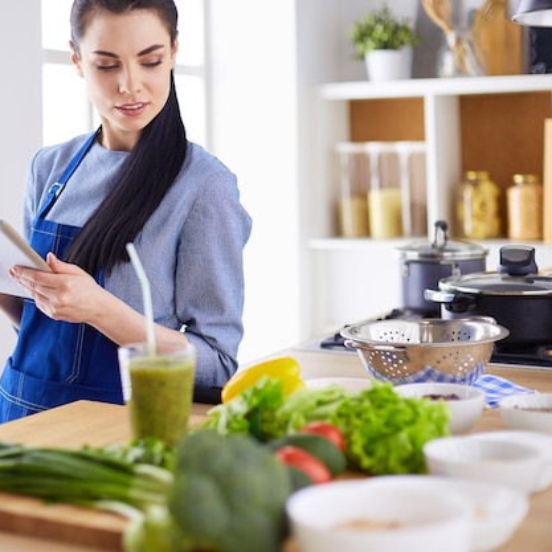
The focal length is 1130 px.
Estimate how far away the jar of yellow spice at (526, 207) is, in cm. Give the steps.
Opposite edges: (524, 174), (525, 240)
Real span ≈ 24.8 cm
Span in pixels = √((525 − 524)² + (240 − 174)²) = 66 px
Distance from the camera = focal length × real span ÷ span in pixels = 1130 × 24.8 ÷ 66 = 424.6 cm
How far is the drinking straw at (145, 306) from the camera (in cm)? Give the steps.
Opposite edges: (132, 242), (155, 353)
Real span ≈ 14.5 cm
Span in pixels = √((155 − 132)² + (353 − 242)²) = 113 px
Distance from the camera = focal length × real span ÷ span in pixels = 1130 × 14.5 ÷ 113 = 145.0 cm
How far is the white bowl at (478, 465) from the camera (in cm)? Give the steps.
Opposite edges: (424, 445), (541, 469)
Real span ≈ 14.1 cm
Span in pixels = √((541 − 424)² + (469 − 445)²) = 119 px
Distance from the camera = focal length × real span ÷ span in pixels = 1130 × 14.1 ÷ 119 = 133.9 cm
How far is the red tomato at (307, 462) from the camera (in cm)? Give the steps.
Opposite edges: (281, 447), (330, 481)
Real span ≈ 6.8 cm
Span in pixels = √((330 − 281)² + (481 − 447)²) = 60 px
Distance from the camera = focal length × real span ÷ span in pixels = 1130 × 6.8 ÷ 60 = 128.1 cm
